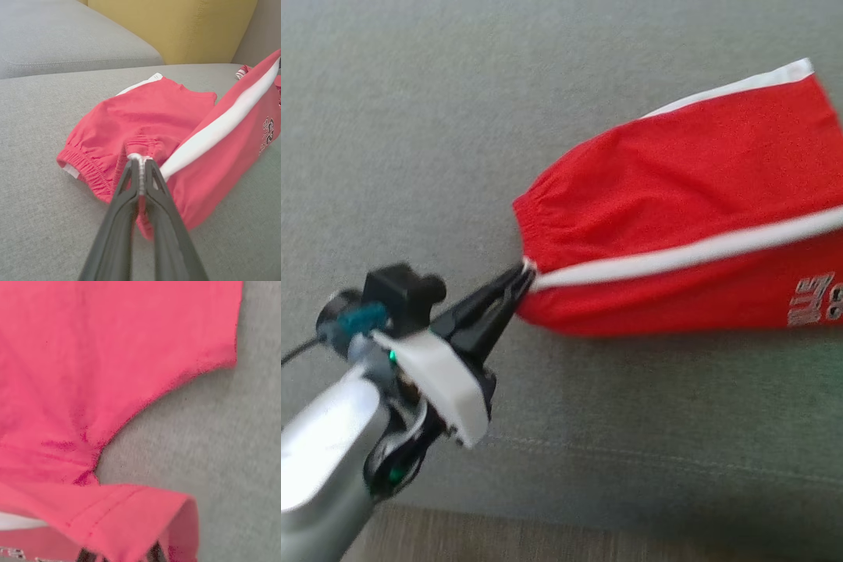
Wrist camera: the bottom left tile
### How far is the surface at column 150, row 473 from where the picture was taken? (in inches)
9.2 inches

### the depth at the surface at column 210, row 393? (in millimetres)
229 millimetres

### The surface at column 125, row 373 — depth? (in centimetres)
23.2 centimetres

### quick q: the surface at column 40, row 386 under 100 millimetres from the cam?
no

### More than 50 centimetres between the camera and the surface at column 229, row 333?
no

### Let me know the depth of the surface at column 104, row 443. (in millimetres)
234 millimetres

